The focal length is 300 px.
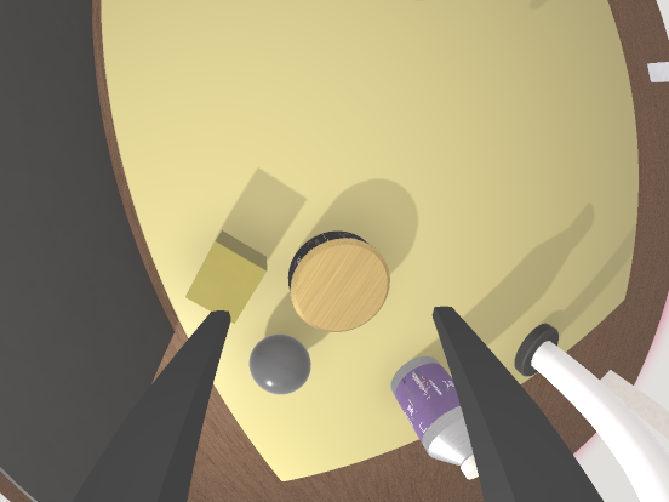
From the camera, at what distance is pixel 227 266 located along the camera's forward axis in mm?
213

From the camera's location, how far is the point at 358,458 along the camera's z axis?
1.212 ft

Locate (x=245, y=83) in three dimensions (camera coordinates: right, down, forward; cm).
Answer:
(-7.3, -13.6, 20.9)

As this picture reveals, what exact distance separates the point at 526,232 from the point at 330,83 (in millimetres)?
285

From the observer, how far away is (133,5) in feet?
0.519

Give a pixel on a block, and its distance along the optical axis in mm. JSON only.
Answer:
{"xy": [228, 277], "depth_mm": 215}

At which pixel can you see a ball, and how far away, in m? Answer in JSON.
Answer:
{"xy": [280, 364], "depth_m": 0.231}

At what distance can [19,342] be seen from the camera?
26.6cm

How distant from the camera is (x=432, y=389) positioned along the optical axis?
0.275 meters

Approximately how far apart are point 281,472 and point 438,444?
25.3cm

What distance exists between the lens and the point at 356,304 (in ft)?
0.812

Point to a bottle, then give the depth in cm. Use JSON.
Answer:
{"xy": [434, 411], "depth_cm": 25.1}

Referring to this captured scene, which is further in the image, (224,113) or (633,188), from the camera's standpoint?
(633,188)

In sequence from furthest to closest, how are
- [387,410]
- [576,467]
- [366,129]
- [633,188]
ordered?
[633,188] > [387,410] > [366,129] > [576,467]

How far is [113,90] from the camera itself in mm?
181

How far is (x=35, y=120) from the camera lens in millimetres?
356

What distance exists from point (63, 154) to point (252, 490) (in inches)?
69.22

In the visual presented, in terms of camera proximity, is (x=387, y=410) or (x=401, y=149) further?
(x=387, y=410)

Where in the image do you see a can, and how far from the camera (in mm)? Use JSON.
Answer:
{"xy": [338, 281], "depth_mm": 238}

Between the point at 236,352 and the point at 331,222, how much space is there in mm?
158

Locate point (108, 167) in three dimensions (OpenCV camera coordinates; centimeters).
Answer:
(-67.3, -24.0, 68.3)
